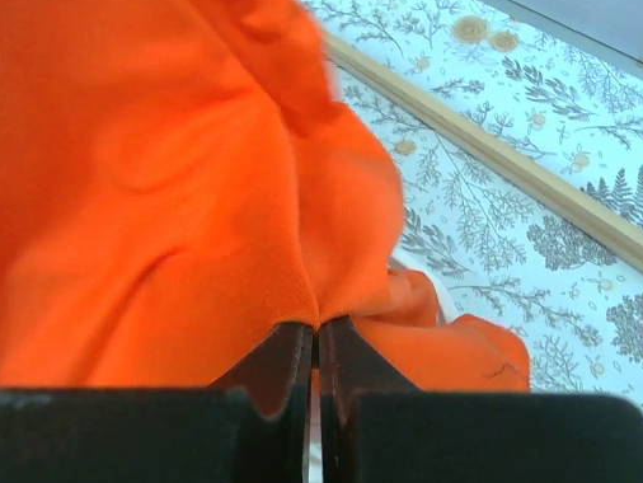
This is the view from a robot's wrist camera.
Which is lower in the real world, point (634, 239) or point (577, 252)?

Point (577, 252).

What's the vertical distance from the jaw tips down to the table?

0.308 metres.

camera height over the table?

0.451 metres.

